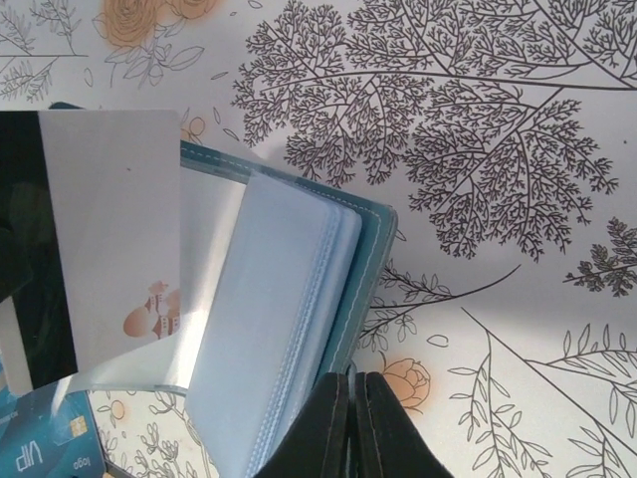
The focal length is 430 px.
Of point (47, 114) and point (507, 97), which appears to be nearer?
point (47, 114)

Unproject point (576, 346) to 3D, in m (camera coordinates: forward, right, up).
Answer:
(0.119, 0.076, -0.031)

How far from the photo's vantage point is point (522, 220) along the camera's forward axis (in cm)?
12.7

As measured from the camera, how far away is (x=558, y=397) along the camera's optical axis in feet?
0.396

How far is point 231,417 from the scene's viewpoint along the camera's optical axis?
14.2 centimetres

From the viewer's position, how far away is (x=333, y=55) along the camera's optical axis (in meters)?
0.160

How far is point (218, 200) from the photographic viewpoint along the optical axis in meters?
0.169

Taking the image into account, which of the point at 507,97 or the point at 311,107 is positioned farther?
the point at 311,107

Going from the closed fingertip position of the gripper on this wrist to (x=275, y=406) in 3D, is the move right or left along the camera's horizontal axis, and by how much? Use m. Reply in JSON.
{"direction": "left", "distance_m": 0.021}

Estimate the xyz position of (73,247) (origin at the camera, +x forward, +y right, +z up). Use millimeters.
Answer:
(127, -70, -2)

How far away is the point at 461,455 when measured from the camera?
0.438 ft

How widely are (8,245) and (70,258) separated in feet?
0.060

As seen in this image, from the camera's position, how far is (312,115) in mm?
163

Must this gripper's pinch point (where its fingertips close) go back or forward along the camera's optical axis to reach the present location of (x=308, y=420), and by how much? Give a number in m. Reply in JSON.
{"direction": "back", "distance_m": 0.025}

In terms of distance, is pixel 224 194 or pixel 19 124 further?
pixel 224 194

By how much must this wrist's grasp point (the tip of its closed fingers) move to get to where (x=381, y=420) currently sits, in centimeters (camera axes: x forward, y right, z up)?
(-2.7, 0.1, 0.5)

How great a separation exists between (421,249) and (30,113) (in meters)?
0.115

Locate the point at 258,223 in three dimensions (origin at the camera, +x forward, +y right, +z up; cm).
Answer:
(14.3, -1.9, 0.5)

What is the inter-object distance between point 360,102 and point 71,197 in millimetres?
97

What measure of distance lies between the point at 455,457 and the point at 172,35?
0.207 meters

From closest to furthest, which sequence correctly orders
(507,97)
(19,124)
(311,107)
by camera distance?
(19,124) < (507,97) < (311,107)

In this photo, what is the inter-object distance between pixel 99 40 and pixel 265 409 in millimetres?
201

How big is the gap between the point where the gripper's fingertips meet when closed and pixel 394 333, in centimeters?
5.4

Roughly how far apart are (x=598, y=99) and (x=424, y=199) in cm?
5.8

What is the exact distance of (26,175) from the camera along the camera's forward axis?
0.112 meters

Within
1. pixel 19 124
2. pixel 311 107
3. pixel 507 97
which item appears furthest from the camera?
pixel 311 107

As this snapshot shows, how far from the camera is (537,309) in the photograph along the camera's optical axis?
124 mm
